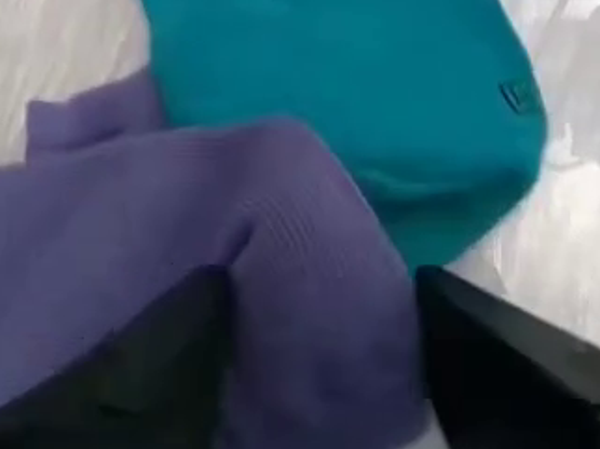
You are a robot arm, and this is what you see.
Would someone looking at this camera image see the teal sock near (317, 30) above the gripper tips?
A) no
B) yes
B)
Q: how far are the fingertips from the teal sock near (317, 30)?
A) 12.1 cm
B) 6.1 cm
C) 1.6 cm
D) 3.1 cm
B)
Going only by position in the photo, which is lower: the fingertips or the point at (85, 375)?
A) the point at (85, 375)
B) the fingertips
A)
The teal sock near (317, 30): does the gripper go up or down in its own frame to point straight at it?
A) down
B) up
B)
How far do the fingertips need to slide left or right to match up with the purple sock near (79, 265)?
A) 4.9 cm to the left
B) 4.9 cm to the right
A)
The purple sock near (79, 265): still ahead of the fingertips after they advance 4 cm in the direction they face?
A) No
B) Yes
A)
